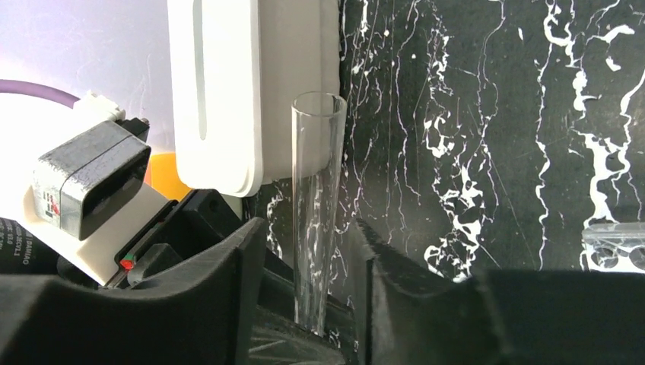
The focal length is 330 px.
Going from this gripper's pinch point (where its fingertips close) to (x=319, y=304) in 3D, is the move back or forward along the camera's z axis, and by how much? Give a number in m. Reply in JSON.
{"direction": "forward", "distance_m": 0.039}

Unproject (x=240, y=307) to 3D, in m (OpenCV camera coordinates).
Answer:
(-0.031, 0.046, 0.124)

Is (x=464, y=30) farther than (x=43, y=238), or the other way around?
(x=464, y=30)

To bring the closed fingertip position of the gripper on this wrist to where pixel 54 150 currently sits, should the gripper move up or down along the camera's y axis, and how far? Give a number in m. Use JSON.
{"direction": "up", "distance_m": 0.032}

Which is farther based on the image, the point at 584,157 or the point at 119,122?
the point at 584,157

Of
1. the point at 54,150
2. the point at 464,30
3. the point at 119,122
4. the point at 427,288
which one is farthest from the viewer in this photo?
the point at 464,30

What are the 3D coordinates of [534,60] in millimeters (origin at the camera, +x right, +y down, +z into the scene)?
(169, -100, 261)

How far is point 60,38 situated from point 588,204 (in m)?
0.83

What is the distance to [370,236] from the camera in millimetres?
124

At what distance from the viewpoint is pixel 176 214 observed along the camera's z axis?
18.5 centimetres

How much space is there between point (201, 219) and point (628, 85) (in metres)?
0.29

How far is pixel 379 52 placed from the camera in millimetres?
377

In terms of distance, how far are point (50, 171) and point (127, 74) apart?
0.67m

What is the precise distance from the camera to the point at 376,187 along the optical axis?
39.7 cm

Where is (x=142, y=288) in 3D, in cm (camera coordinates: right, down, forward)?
(-3.8, 2.2, 7.0)

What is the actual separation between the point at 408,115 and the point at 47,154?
0.31 meters

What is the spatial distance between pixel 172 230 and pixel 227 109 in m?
0.19

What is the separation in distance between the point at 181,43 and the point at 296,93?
0.18 m

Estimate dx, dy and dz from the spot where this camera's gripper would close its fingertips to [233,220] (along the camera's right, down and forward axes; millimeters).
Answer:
(-48, 4, 56)

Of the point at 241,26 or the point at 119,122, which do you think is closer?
the point at 119,122

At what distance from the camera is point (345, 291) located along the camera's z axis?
45.2 centimetres

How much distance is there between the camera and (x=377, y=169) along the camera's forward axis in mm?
394

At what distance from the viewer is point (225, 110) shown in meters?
0.34

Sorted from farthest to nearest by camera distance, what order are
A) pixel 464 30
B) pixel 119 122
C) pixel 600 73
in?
1. pixel 464 30
2. pixel 600 73
3. pixel 119 122

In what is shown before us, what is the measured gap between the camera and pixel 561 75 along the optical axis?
9.78 inches

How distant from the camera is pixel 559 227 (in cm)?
25.7

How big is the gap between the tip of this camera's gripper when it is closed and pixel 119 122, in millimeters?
102
